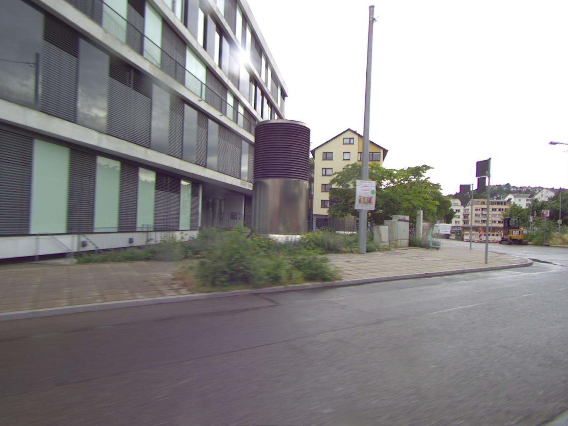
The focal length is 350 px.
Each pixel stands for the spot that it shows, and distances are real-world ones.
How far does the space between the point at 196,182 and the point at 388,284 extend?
1632 cm

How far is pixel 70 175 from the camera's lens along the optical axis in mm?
11838

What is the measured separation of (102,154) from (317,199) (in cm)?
5157

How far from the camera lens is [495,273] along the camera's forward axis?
10.4 m

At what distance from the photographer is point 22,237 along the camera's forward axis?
9.78 meters

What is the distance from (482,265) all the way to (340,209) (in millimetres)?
15153

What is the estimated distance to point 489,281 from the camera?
9.10m

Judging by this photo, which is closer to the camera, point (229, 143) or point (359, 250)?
point (359, 250)

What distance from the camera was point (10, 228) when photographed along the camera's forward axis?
9732 mm

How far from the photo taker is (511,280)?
9.12m

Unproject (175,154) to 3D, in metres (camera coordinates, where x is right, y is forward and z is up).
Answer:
(-5.57, 17.73, 2.88)

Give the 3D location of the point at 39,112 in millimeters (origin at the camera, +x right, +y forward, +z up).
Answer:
(-7246, 10054, 2856)

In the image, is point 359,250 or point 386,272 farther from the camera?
point 359,250

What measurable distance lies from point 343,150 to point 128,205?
51.9m

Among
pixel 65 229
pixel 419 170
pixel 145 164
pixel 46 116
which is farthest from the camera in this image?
pixel 419 170

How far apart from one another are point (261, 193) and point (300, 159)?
224 cm

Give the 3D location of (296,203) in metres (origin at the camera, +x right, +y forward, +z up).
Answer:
(0.53, 15.14, 0.39)

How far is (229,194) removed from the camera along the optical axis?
103ft

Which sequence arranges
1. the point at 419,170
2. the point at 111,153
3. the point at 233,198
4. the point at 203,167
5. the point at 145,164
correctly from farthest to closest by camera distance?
the point at 233,198 > the point at 419,170 > the point at 203,167 > the point at 145,164 > the point at 111,153

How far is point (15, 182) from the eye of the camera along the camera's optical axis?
32.3ft

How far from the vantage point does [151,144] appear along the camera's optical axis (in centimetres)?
1578

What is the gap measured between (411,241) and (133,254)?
553 inches
